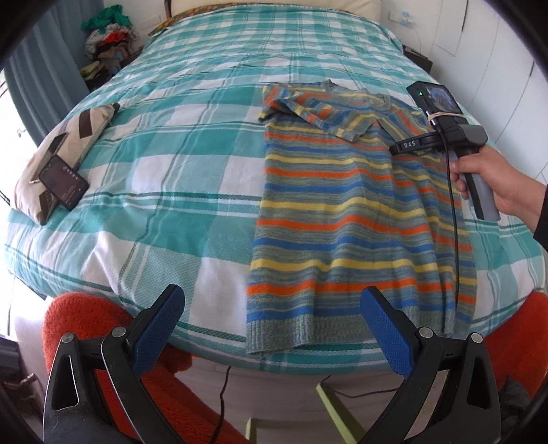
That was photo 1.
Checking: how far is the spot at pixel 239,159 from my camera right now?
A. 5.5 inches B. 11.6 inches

B.

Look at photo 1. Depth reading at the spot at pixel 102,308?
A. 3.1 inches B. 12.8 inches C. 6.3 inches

C.

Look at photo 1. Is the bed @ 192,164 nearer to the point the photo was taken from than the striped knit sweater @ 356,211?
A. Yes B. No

B.

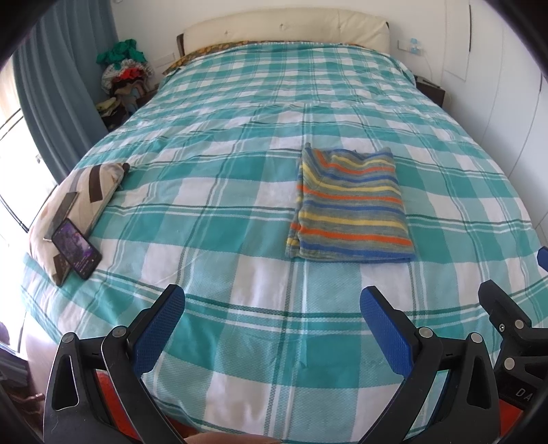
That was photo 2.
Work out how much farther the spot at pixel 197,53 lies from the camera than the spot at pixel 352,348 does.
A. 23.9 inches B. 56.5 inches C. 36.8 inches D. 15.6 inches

C.

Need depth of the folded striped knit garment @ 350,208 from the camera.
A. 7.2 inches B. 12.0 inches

B.

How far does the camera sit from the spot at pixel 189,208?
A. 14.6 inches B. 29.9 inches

A.

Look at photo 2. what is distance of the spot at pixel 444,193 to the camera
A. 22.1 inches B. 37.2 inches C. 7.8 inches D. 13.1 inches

D.

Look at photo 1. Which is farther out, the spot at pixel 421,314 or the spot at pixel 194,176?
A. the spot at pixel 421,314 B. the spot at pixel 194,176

B.

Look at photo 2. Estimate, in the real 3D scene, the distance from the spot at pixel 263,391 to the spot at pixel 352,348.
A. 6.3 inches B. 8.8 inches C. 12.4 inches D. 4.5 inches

D.

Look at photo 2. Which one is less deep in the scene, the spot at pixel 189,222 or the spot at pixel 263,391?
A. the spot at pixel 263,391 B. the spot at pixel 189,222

A.

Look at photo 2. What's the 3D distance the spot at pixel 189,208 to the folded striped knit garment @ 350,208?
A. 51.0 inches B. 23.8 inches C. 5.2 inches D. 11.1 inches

D.

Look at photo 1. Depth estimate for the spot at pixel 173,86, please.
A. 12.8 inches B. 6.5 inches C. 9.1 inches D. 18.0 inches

D.

